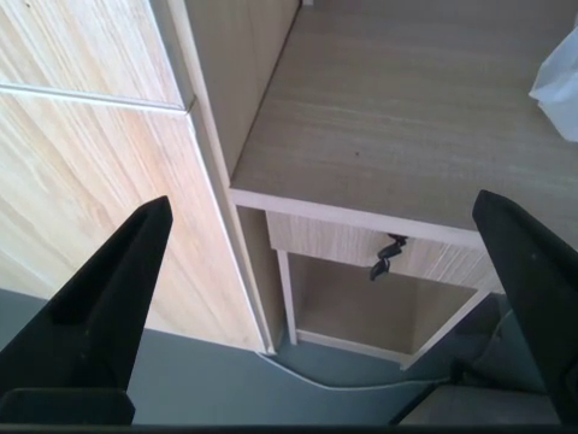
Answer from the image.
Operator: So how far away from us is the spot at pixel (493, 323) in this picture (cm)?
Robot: 103.2
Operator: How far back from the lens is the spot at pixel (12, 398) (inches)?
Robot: 2.4
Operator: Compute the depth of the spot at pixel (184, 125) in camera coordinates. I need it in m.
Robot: 0.309
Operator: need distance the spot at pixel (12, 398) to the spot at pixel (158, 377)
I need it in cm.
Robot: 103.8
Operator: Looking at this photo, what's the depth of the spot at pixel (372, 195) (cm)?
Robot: 38.7
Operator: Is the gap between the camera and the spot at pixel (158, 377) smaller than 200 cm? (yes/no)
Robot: Yes.
